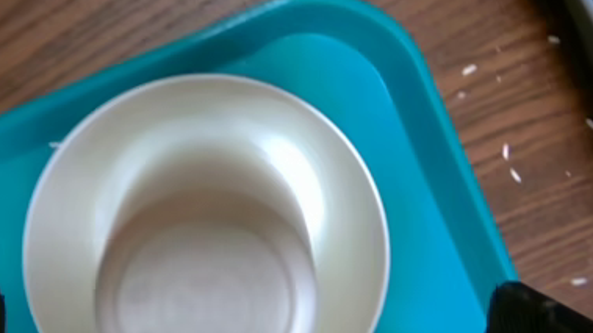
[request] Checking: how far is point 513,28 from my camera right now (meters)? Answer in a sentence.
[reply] The camera sees point 513,28 at a depth of 0.23 m.
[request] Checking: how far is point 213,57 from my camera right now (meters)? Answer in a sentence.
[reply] The camera sees point 213,57 at a depth of 0.20 m.
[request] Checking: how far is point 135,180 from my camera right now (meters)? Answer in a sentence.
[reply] The camera sees point 135,180 at a depth of 0.16 m.
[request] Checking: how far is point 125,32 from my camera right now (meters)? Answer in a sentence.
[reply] The camera sees point 125,32 at a depth of 0.20 m.
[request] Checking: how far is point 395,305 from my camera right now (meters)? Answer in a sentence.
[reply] The camera sees point 395,305 at a depth of 0.23 m.
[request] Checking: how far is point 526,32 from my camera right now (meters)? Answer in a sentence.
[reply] The camera sees point 526,32 at a depth of 0.23 m.
